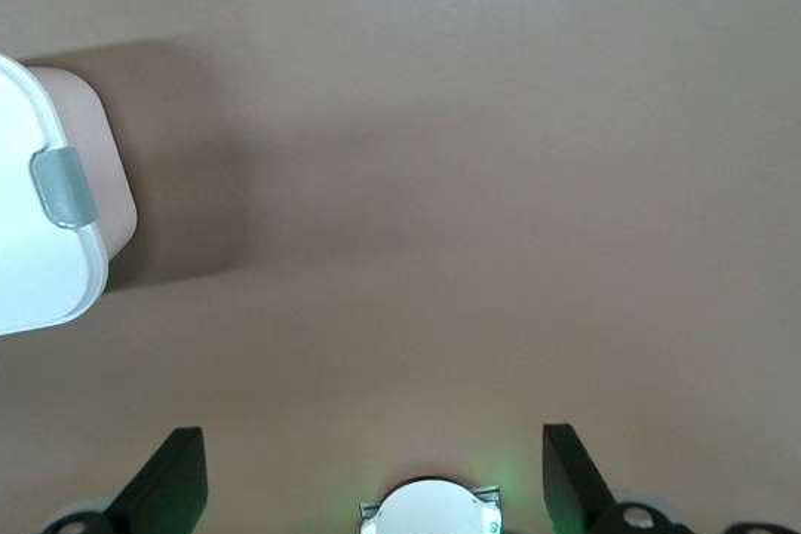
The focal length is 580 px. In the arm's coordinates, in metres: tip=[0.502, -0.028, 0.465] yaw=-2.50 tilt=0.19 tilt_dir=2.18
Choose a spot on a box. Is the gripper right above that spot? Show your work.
Box: pixel (9, 217)
Where the gripper would land: (400, 149)
Gap right in the picture ≈ -0.316 m
Gap up in the picture ≈ -0.021 m
Picture right, in the arm's axes = (cos(yaw), sin(yaw)) = (cos(-2.50), sin(-2.50)) = (-0.801, -0.598)
Picture up, in the arm's axes = (-sin(yaw), cos(yaw)) = (0.598, -0.801)
Move = gap right · picture right + gap up · picture up = -0.316 · (-0.801, -0.598) + (-0.021) · (0.598, -0.801) = (0.241, 0.206) m
New position = tip + move = (0.502, -0.028) + (0.241, 0.206) = (0.743, 0.178) m
Length of the move = √(0.241² + 0.206²) = 0.317 m
Lined up (within 0.02 m)? 0.317 ≥ 0.02, so no
